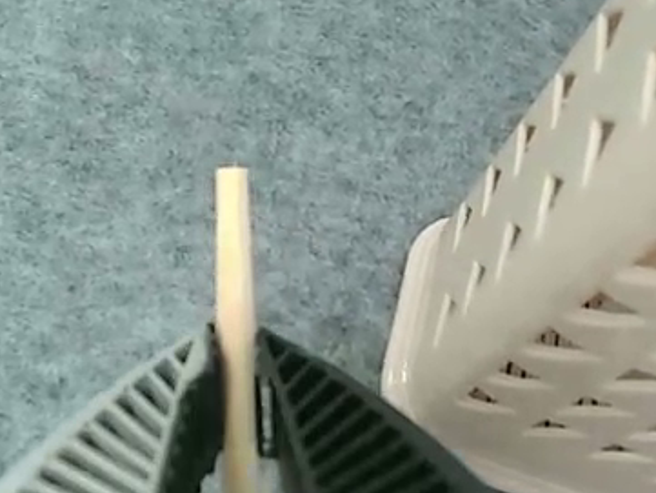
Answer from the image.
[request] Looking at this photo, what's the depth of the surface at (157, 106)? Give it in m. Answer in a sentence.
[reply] The distance between the lens and the surface at (157, 106) is 0.237 m.
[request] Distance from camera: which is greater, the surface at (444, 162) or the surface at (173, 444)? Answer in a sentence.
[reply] In this photo, of the surface at (444, 162) and the surface at (173, 444), the more distant one is the surface at (444, 162).
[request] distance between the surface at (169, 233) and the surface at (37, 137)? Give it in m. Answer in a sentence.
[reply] The estimated distance from the surface at (37, 137) to the surface at (169, 233) is 0.046 m.
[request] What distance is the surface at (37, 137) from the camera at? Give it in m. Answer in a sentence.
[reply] The estimated depth of the surface at (37, 137) from the camera is 0.221 m.
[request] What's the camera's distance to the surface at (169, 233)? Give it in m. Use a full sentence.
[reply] The distance between the camera and the surface at (169, 233) comes out to 0.214 m.
